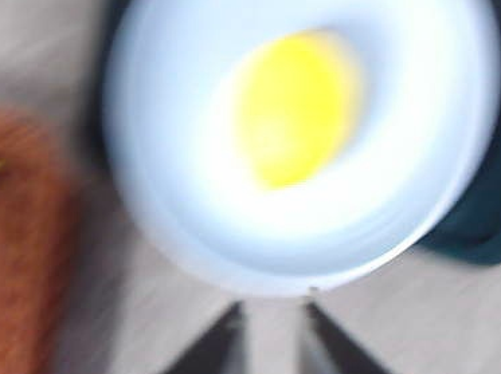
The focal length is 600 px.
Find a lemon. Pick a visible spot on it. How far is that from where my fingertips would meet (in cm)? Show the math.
Where the fingertips would meet: pixel (273, 316), depth ≈ 13.4 cm
Lemon: pixel (297, 83), depth ≈ 26.8 cm
Ahead = object depth - fingertip depth = 26.8 - 13.4 = 13.4 cm
Right of the fingertips ≈ 1.1 cm
Down from the fingertips ≈ -7.7 cm
Distance = sqrt(ahead^2 + right^2 + down^2) = sqrt(13.4^2 + 1.1^2 + (-7.7)^2) = 15.5 cm
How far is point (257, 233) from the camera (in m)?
0.316
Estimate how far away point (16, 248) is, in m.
0.399
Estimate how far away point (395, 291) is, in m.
0.301
